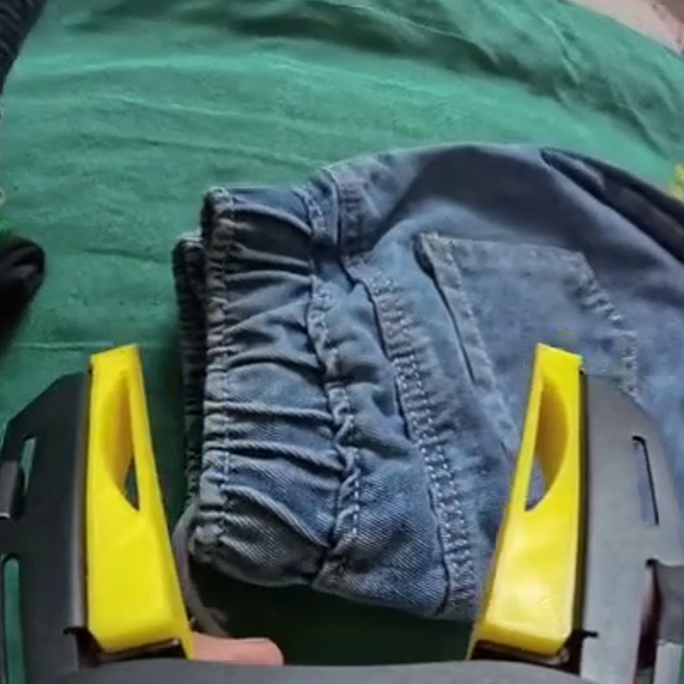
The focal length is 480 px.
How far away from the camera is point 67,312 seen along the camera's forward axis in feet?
0.892

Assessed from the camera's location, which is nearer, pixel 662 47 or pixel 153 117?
pixel 153 117

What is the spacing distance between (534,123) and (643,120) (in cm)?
18.9

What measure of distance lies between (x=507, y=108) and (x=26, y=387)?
1.540 feet

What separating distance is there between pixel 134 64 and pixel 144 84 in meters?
0.034

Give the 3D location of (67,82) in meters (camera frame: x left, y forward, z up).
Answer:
(0.233, 0.336, 0.222)

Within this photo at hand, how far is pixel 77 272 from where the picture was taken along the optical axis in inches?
11.10

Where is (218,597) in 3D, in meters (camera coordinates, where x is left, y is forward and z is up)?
(0.065, 0.226, -0.134)

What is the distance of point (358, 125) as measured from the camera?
36.8 centimetres

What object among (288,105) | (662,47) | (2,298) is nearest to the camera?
(2,298)

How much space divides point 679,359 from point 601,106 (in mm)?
322

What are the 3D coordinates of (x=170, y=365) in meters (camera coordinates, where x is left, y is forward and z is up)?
(0.101, 0.272, -0.013)

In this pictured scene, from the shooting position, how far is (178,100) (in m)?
0.348

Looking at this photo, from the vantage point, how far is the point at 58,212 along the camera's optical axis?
0.959 feet

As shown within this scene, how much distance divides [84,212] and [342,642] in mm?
316

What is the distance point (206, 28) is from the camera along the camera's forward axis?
1.296 ft

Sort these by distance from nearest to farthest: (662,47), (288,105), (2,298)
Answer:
(2,298), (288,105), (662,47)

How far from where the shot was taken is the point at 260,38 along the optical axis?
0.404m

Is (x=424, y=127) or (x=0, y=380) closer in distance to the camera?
(x=0, y=380)

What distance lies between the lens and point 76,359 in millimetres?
263

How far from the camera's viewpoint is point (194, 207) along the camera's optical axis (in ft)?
1.031

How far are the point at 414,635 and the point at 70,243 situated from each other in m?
0.324

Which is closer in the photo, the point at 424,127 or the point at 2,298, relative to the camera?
the point at 2,298
